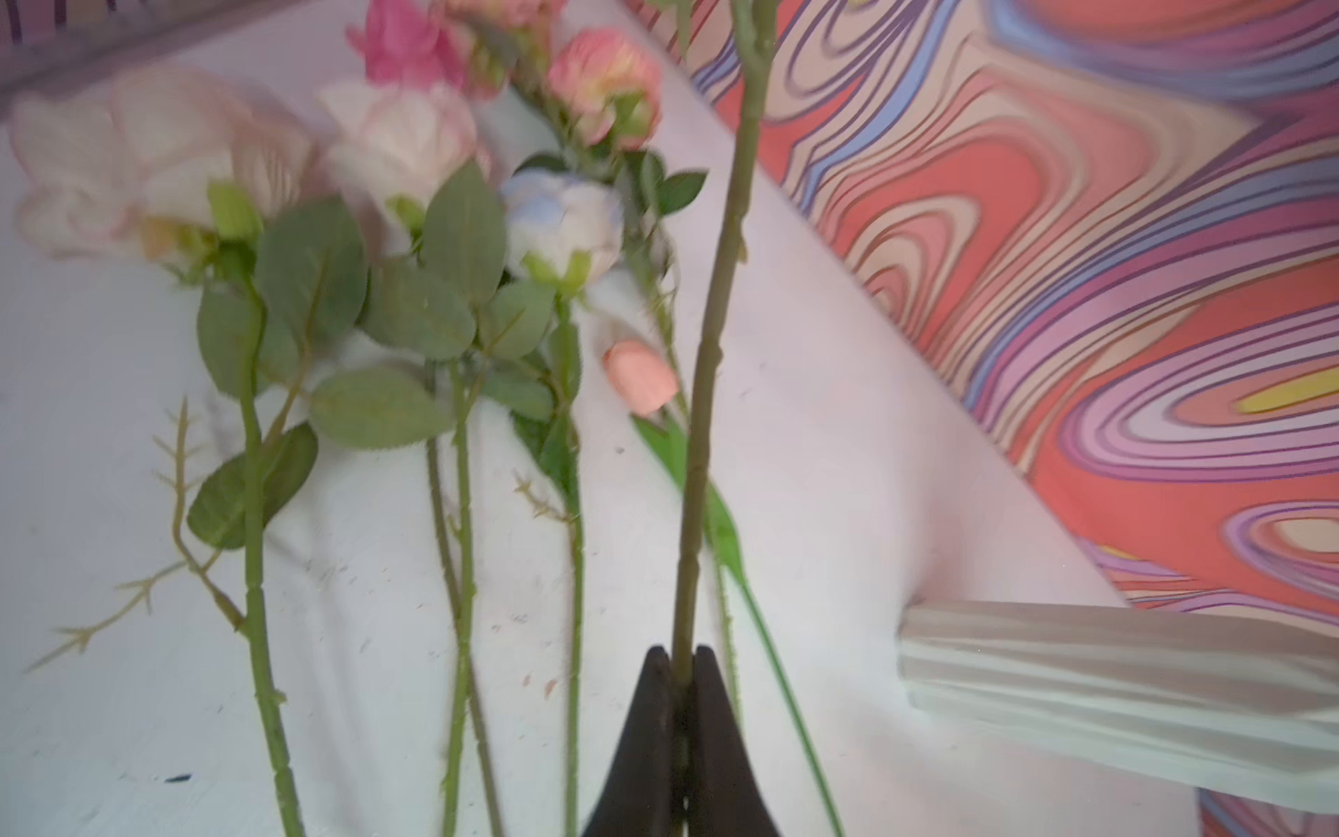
If this photo were flipped upside down, would the white vase appear below the pink bud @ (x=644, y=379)? Answer in JSON.
=> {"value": "no"}
Which direction, right or left, in the image should the pink bud be carried to place it onto the white vase? Answer in JSON.
=> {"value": "right"}
If the arm slides the white vase to the left in the image, does that move it away from or toward the pink bud? Answer in JSON.
=> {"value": "toward"}
